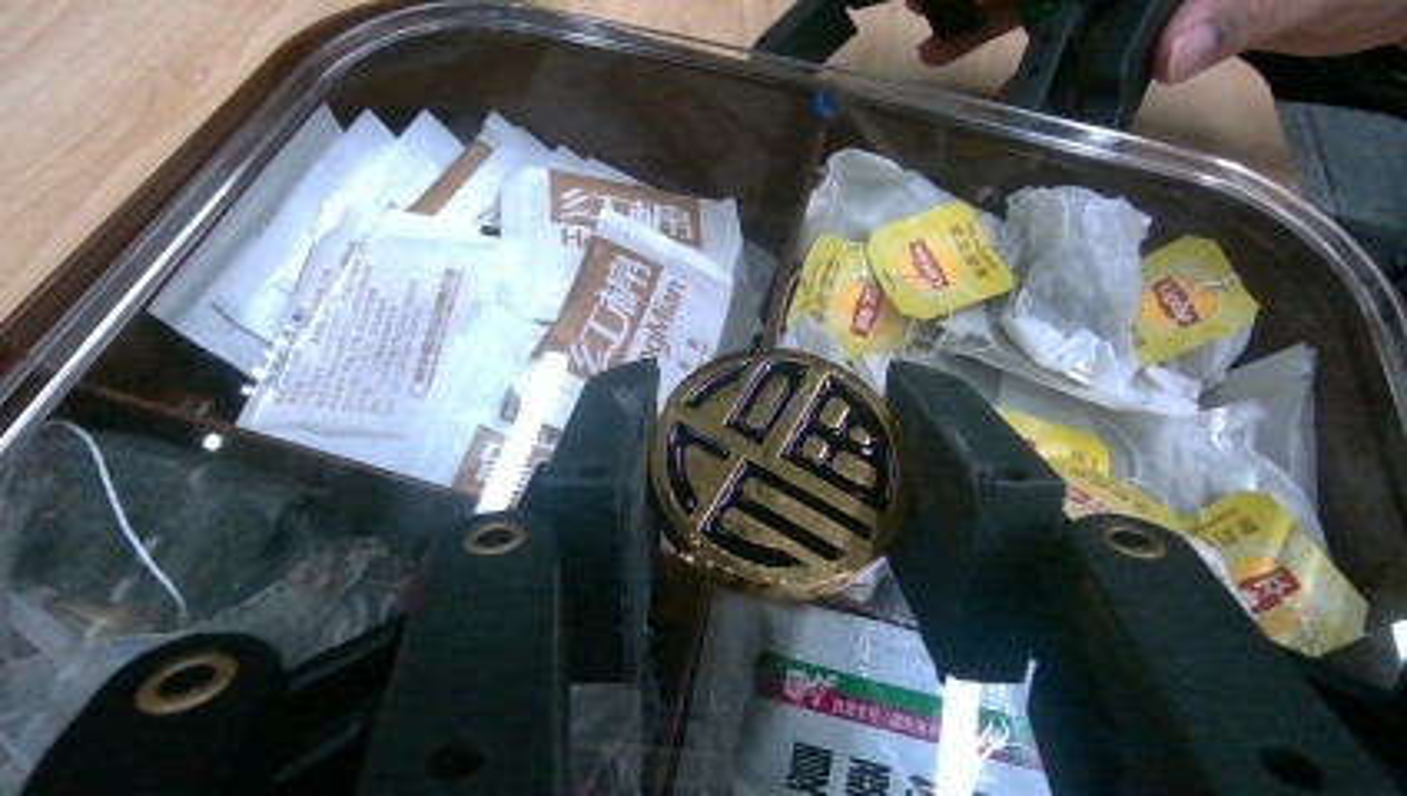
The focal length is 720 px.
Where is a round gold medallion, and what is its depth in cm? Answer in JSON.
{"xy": [781, 469], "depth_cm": 8.8}
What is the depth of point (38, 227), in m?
0.209
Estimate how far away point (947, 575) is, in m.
0.079
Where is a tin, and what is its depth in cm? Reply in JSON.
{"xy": [1163, 164], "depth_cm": 17.2}
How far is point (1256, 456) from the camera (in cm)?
15.9
